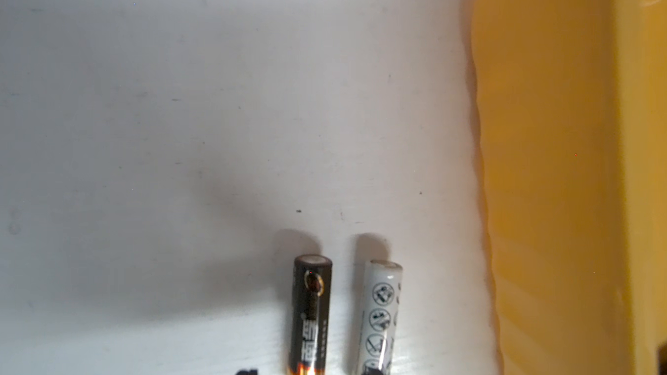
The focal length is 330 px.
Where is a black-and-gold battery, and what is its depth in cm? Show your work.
Pixel: (309, 336)
Endpoints: (291, 330), (328, 332)
Apparent size = sqrt((328 - 291)^2 + (332 - 330)^2) = 37 px
Actual size: about 1.3 cm
Distance = focal length * actual size / apparent size = 330 * 1.3 / 37 = 11.6 cm
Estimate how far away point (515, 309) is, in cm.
11.9
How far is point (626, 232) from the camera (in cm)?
7.0
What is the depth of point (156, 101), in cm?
11.3
